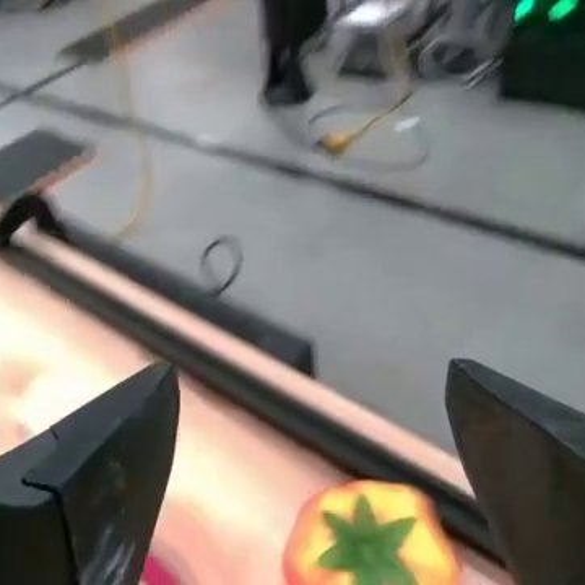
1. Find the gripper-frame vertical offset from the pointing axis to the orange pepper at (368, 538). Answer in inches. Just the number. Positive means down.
5.0
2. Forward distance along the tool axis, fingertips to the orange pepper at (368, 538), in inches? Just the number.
3.4
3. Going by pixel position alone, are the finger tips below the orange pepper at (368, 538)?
no
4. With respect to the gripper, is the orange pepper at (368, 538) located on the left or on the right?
right
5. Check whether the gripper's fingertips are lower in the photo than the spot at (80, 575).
no
